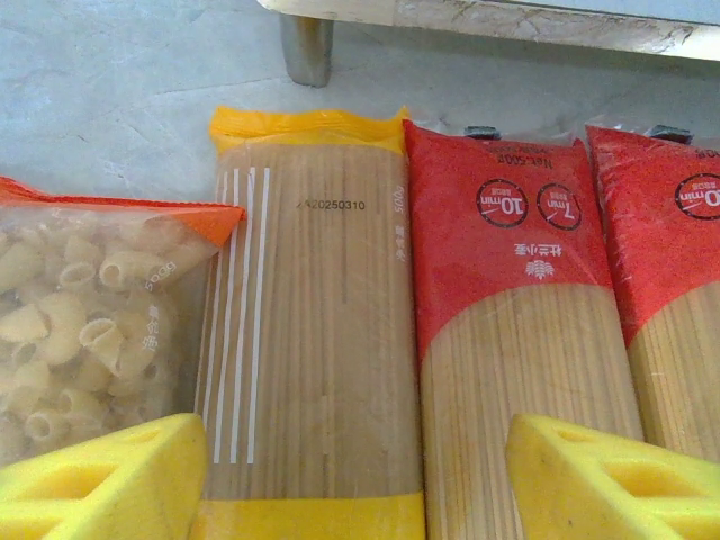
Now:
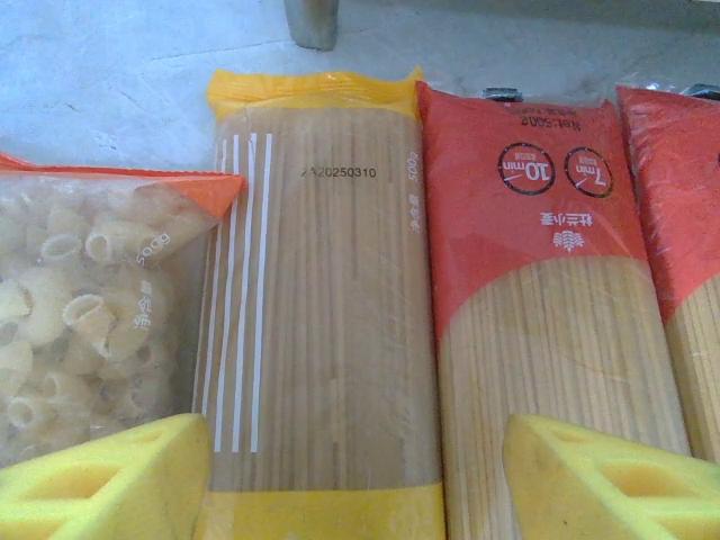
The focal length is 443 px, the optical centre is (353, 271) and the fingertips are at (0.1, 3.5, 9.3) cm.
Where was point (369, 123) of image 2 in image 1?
[359, 159]
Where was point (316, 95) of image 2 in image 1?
[311, 131]
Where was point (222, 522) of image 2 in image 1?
[220, 529]
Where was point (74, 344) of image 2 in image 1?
[88, 364]
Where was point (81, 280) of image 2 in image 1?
[95, 305]
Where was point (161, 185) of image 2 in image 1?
[168, 216]
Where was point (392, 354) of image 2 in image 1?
[378, 373]
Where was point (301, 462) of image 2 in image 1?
[294, 472]
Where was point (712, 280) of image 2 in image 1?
[669, 306]
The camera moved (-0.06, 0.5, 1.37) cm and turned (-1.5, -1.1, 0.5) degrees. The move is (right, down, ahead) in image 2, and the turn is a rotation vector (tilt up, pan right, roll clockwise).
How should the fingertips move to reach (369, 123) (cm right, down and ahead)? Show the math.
In image 1: (359, 159)
Lens distortion: small
Without the rotation = (359, 159) rotated by (1.5, 1.1, -0.5) degrees = (367, 146)
Shift in y = 146 - 123 = 23 px
Pixels from centre = 146 - 271 = -125 px
Depth = (focal length · move down - pixels from centre · move ahead) / shift = (443 · 0.5 - (-125) · 1.37) / 23 = (221.5 - (-171.25)) / 23 = 392.75 / 23 = 17.1 cm
Right of the camera = (x - centre x) · depth / focal length = (369 - 353) · 17.1 / 443 = 0.6 cm
Down from the camera = (y - centre y) · depth / focal length = (123 - 271) · 17.1 / 443 = -5.7 cm
From the fingertips = (right, down, depth) - fingertips = (0.6, -5.7, 17.1) - (0.1, 3.5, 9.3) = (0.5, -9.2, 7.8) cm
Between the fingers? no
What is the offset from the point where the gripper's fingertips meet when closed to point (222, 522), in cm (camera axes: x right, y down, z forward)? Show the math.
In image 1: (220, 529)
Lens distortion: small
Without the rotation = (220, 529) rotated by (1.5, 1.1, -0.5) degrees = (233, 513)
Shift in x = 233 - 222 = 11 px
Pixels from centre = 233 - 353 = -120 px
Depth = (focal length · move right - pixels from centre · move ahead) / shift = (443 · (-0.06) - (-120) · 1.37) / 11 = (-26.58 - (-164.4)) / 11 = 137.82 / 11 = 12.5 cm
Right of the camera = (x - centre x) · depth / focal length = (222 - 353) · 12.5 / 443 = -3.7 cm
Down from the camera = (y - centre y) · depth / focal length = (522 - 271) · 12.5 / 443 = 7.1 cm
From the fingertips = (right, down, depth) - fingertips = (-3.7, 7.1, 12.5) - (0.1, 3.5, 9.3) = (-3.8, 3.6, 3.2) cm
Between the fingers? no
